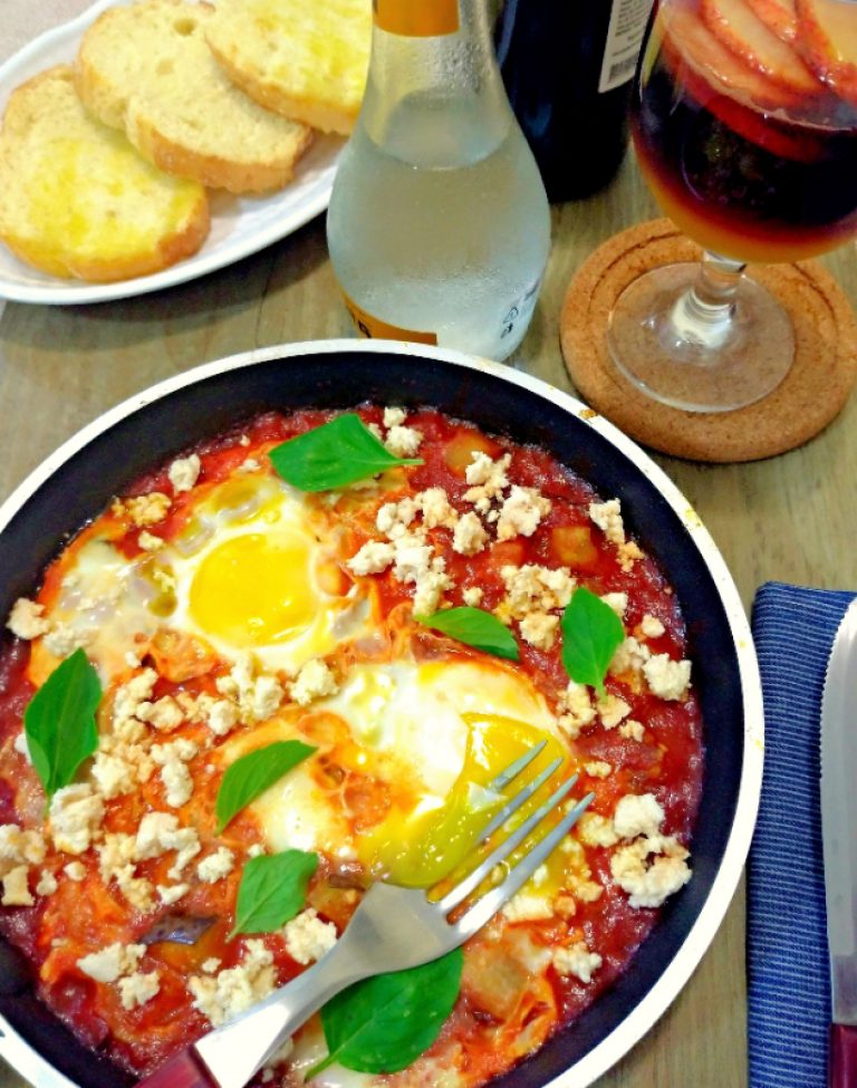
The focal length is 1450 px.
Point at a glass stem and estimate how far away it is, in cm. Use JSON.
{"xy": [709, 304], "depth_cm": 50.2}
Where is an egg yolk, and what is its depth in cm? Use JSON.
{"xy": [463, 807], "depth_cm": 41.2}
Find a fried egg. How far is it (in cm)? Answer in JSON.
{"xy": [219, 584], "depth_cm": 44.7}
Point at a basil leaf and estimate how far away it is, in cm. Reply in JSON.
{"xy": [63, 722], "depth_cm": 41.9}
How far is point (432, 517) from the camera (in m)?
0.45
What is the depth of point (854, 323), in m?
0.52
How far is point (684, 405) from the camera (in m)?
0.50
